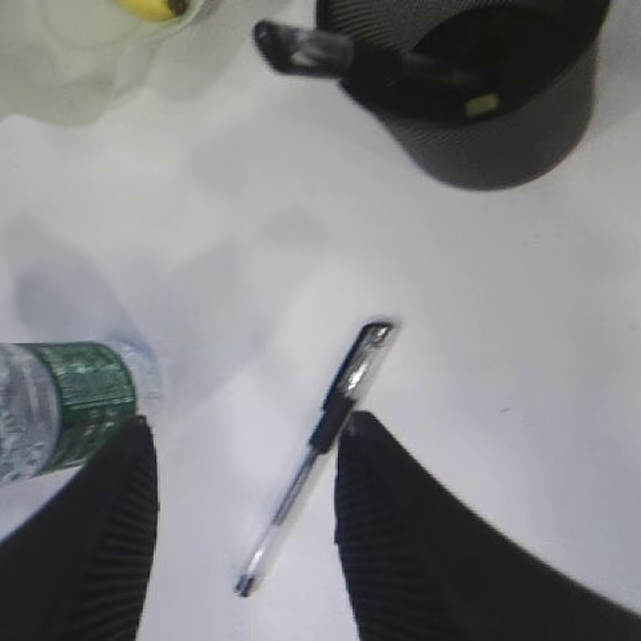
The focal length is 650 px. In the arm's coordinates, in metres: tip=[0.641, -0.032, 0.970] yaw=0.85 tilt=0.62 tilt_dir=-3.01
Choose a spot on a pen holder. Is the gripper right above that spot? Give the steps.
Pen holder: pixel (516, 130)
Where the gripper would land: (433, 339)
Error right in the picture ≈ 0.038 m
Error up in the picture ≈ 0.073 m
Picture right, in the arm's axes = (cos(yaw), sin(yaw)) = (cos(0.85), sin(0.85)) = (0.660, 0.751)
Picture up, in the arm's axes = (-sin(yaw), cos(yaw)) = (-0.751, 0.660)
Move = error right · picture right + error up · picture up = 0.038 · (0.660, 0.751) + 0.073 · (-0.751, 0.660) = (-0.030, 0.077) m
Goal = tip + move = (0.641, -0.032) + (-0.030, 0.077) = (0.611, 0.045) m
Distance to move = √((-0.030)² + 0.077²) = 0.083 m
Lined up (within 0.02 m)? 0.083 ≥ 0.02, so no
